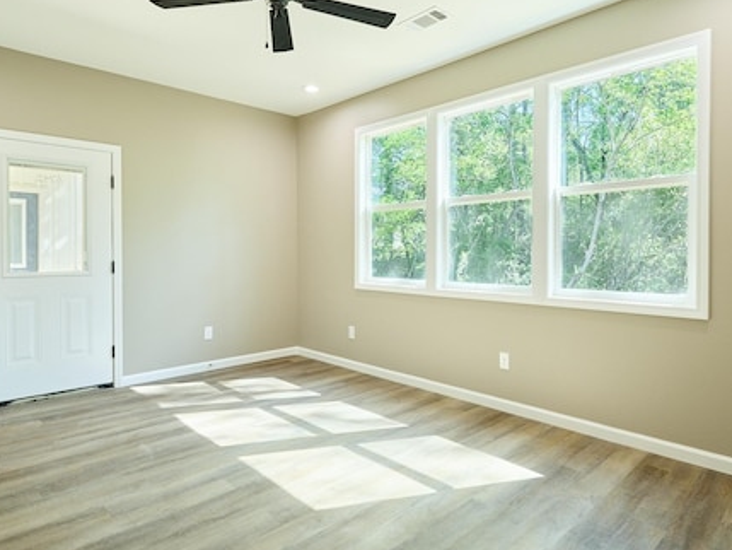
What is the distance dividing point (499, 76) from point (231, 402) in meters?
3.34

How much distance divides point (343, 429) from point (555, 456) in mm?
1379

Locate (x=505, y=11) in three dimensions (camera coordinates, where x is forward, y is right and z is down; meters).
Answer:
(3.01, 0.93, -1.74)

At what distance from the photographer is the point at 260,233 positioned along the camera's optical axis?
5311 mm

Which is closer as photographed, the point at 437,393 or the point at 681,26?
the point at 681,26

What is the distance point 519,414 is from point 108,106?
4326 millimetres

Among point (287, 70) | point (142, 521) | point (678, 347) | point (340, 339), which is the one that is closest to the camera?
point (142, 521)

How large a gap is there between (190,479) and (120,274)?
2.43 m

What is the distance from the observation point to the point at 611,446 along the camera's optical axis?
294 centimetres

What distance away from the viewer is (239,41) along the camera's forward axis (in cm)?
351

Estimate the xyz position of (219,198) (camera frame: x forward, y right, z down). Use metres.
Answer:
(4.98, -1.51, -0.80)

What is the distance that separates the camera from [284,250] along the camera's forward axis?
5513 millimetres

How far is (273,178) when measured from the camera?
17.7 ft

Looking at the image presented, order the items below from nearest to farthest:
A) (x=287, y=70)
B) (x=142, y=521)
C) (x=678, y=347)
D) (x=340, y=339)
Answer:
(x=142, y=521) < (x=678, y=347) < (x=287, y=70) < (x=340, y=339)

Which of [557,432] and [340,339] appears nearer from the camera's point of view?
[557,432]

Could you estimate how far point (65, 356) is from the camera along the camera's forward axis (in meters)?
4.17

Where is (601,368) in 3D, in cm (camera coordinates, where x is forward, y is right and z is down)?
(305, 155, 61)

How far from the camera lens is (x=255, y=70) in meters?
4.10

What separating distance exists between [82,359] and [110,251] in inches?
37.6

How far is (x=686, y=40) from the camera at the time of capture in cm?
260

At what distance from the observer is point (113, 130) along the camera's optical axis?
14.1 feet

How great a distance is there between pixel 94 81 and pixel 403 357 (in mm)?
3669

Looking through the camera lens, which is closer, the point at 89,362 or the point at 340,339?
the point at 89,362
